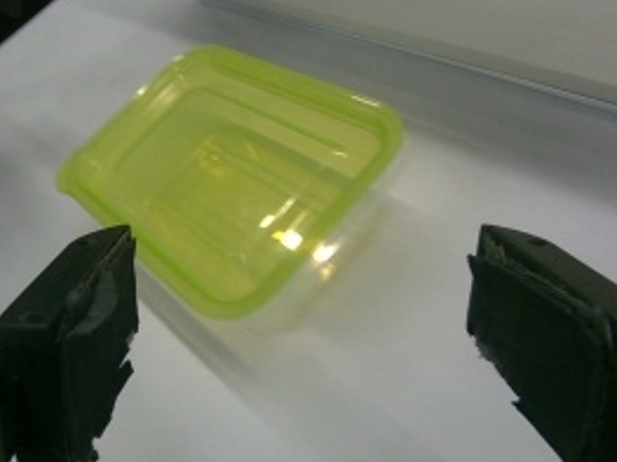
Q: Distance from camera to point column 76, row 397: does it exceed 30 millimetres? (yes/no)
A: Yes.
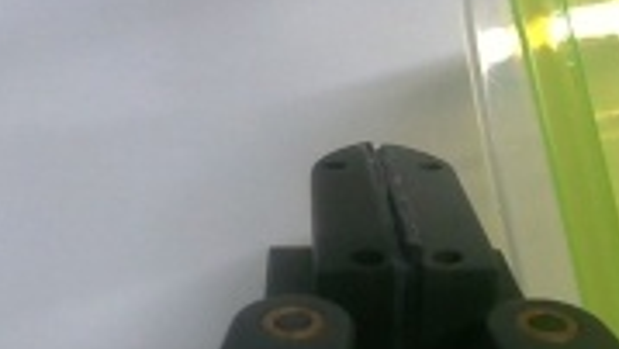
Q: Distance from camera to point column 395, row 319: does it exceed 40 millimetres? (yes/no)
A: Yes.
